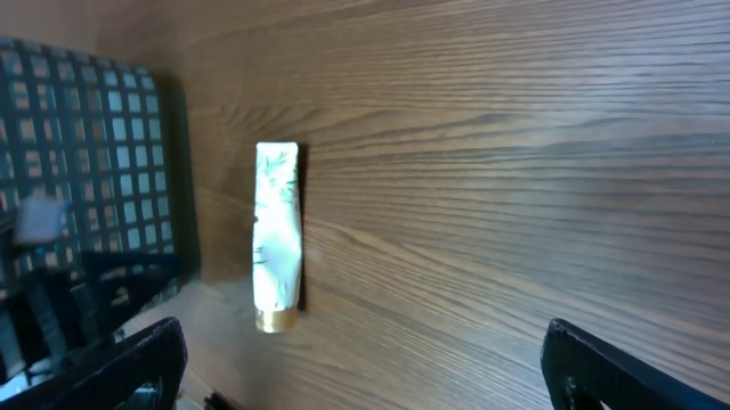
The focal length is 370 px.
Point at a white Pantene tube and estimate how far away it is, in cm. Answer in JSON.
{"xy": [277, 221], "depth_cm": 39.9}
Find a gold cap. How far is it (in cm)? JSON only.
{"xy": [275, 320], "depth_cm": 41.3}
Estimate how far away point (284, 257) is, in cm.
41.3
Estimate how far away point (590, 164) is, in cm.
24.1
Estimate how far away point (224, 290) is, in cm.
56.7
